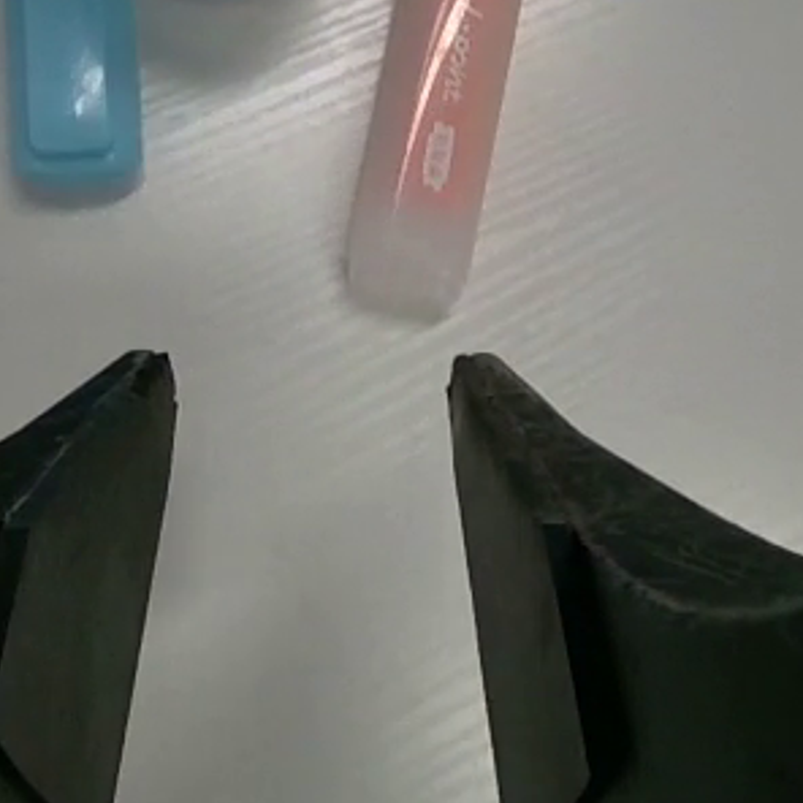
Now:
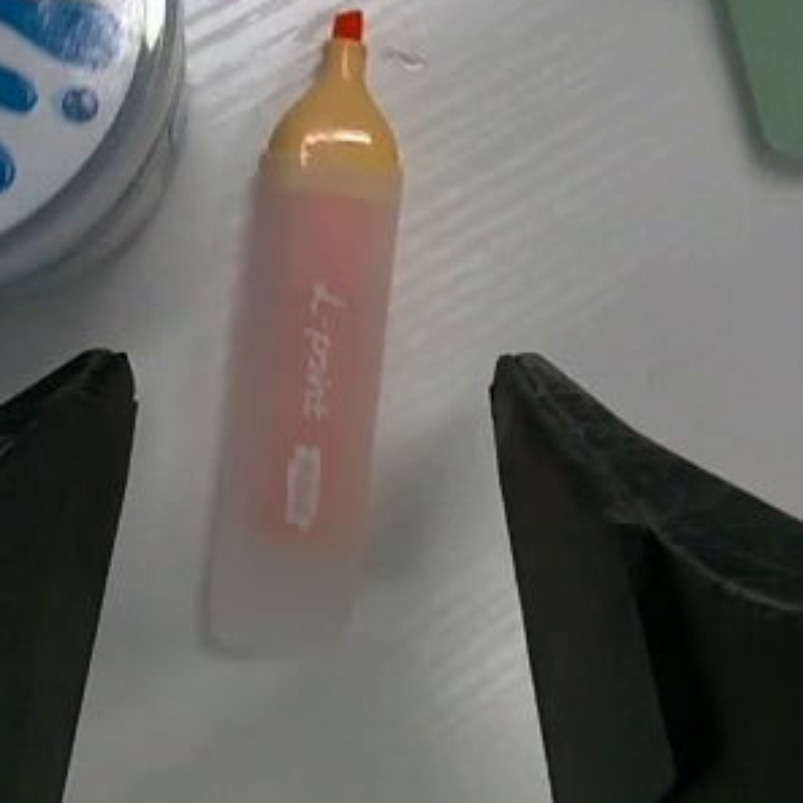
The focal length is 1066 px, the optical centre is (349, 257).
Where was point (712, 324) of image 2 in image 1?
[775, 99]
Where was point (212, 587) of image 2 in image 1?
[347, 252]
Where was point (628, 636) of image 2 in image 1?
on the gripper
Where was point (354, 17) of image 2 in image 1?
out of view
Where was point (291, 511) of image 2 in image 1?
[422, 183]
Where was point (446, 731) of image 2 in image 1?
hidden
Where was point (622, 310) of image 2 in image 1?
[701, 78]
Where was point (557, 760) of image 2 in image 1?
on the gripper
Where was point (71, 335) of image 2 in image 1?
[252, 35]
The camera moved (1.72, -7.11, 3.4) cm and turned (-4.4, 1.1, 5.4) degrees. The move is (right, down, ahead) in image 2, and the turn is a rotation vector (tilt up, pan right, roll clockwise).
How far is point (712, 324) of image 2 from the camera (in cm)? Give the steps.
In image 1: (775, 99)
Lens distortion: small
Corrected for the turn = (775, 99) rotated by (4.4, -1.1, -5.4) degrees = (737, -23)
Shift in y = -23 - 324 = -347 px
Pixels from centre = -23 - 257 = -280 px
Depth = (focal length * move down - pixels from centre * move ahead) / shift = (1066 * (-7.11) - (-280) * 3.4) / (-347) = (-7579.26 - (-952)) / (-347) = -6627.26 / (-347) = 19.1 cm
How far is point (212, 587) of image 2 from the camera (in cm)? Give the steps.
In image 1: (347, 252)
Lens distortion: small
Corrected for the turn = (347, 252) rotated by (4.4, -1.1, -5.4) degrees = (322, 171)
Shift in y = 171 - 587 = -416 px
Pixels from centre = 171 - 257 = -86 px
Depth = (focal length * move down - pixels from centre * move ahead) / shift = (1066 * (-7.11) - (-86) * 3.4) / (-416) = (-7579.26 - (-292.4)) / (-416) = -7286.86 / (-416) = 17.5 cm
